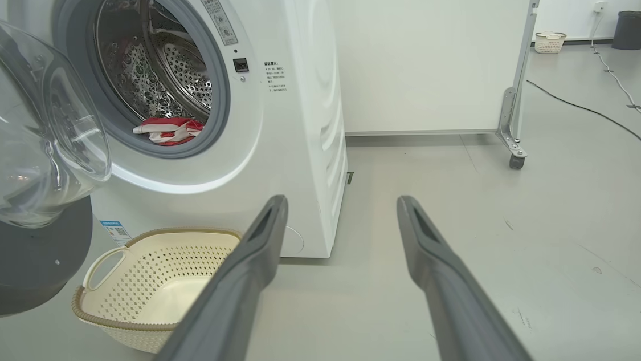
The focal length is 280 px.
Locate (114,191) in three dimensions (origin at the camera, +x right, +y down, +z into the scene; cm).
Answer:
(-47.5, 2.6, 65.0)

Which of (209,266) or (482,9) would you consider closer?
(209,266)

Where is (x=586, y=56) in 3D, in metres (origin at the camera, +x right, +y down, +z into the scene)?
(2.161, -1.018, 2.165)

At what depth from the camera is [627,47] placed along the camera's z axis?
2.179 metres

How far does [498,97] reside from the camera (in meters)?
0.975

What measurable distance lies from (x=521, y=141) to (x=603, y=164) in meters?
0.283

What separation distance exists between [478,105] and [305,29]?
2.576 feet

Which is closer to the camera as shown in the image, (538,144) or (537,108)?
(538,144)

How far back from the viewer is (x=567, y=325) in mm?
471

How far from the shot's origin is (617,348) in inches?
16.53

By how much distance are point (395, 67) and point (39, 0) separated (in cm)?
89.2

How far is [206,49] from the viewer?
0.463m

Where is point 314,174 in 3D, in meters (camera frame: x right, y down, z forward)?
(-0.012, -0.013, 0.545)

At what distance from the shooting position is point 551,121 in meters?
1.234

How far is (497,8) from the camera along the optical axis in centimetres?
83.4

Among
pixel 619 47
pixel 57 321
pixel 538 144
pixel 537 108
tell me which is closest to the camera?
pixel 57 321

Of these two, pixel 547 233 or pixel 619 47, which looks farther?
pixel 619 47

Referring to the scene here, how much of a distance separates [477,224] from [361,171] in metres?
0.453

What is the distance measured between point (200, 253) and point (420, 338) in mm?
519

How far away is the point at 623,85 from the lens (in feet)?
4.947

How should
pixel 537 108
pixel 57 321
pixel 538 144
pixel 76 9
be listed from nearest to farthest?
pixel 76 9
pixel 57 321
pixel 538 144
pixel 537 108

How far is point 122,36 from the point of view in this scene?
624 millimetres

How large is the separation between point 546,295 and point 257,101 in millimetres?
686
